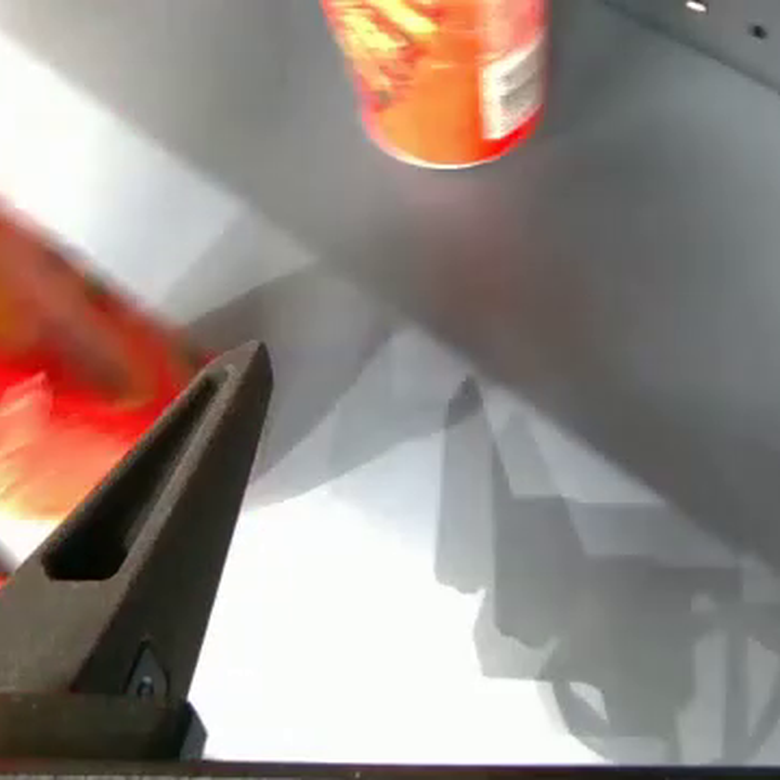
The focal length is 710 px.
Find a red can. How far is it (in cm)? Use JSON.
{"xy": [445, 55], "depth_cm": 21.8}
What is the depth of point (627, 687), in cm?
20.8
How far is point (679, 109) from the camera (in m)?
0.272
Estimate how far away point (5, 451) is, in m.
0.137
